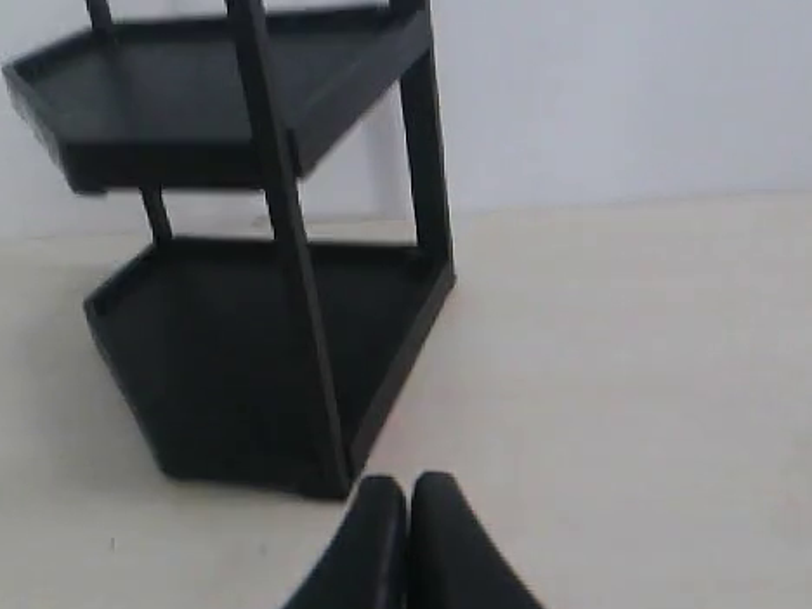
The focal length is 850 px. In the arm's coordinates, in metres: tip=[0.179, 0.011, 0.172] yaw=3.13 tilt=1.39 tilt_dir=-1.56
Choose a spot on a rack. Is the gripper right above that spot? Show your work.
Rack: at (261, 360)
Where the gripper would land: below the image
Gap right in the image: about -0.113 m
Gap up in the image: about 0.338 m
Image right, in the arm's axes = (cos(yaw), sin(yaw)) = (cos(3.13), sin(3.13)) = (-1.000, 0.012)
Image up, in the arm's axes = (-sin(yaw), cos(yaw)) = (-0.012, -1.000)
Move = gap right * image right + gap up * image up = -0.113 * (-1.000, 0.012) + 0.338 * (-0.012, -1.000) = (0.109, -0.339) m
Goal = tip + move = (0.179, 0.011) + (0.109, -0.339) = (0.288, -0.328) m
Length of the move = sqrt(0.109^2 + (-0.339)^2) = 0.356 m
Lined up (within 0.02 m)? 0.356 >= 0.02, so no
